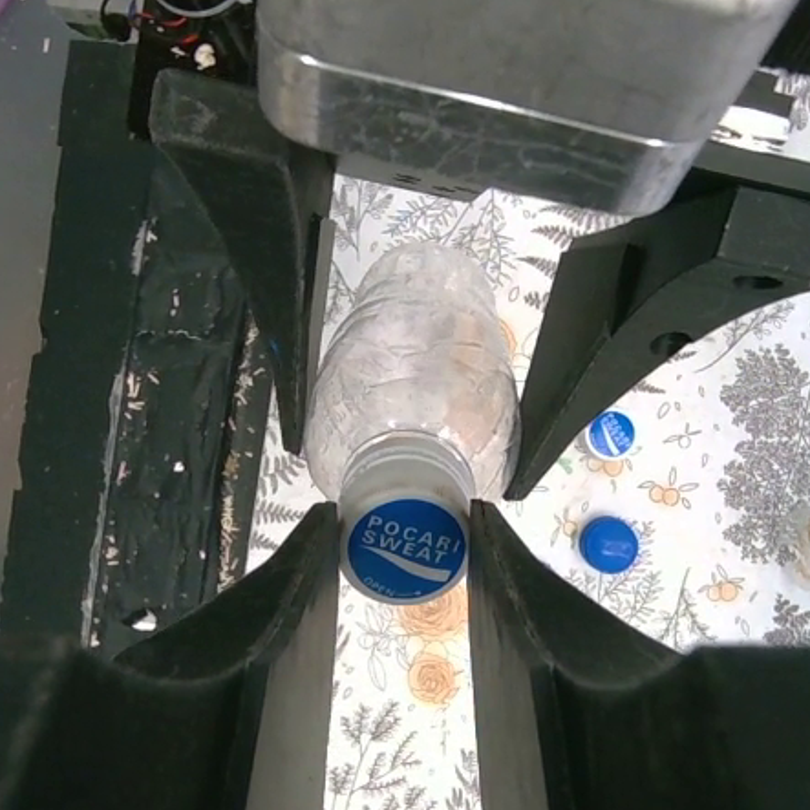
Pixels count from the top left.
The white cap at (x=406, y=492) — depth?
146 millimetres
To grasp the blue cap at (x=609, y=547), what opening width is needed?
31 millimetres
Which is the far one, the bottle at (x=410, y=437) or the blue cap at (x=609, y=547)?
The blue cap
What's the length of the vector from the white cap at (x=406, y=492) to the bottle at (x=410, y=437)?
23 millimetres
